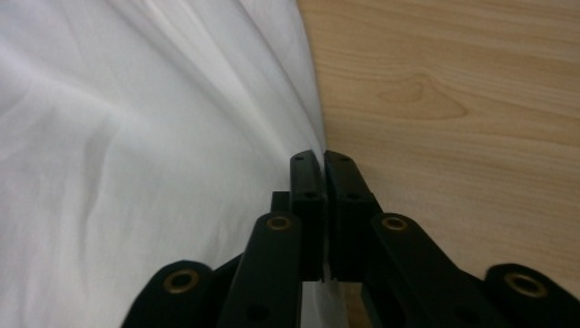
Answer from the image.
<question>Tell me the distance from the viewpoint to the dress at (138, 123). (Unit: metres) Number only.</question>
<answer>0.120</answer>
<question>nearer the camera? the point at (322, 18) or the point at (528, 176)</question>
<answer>point at (528, 176)</answer>
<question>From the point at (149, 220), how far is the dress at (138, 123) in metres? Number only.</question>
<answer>0.044</answer>
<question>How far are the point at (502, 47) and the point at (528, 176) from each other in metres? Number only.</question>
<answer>0.069</answer>
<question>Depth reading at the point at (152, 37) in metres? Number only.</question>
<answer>0.144</answer>
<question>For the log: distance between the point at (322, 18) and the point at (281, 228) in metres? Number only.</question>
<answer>0.129</answer>
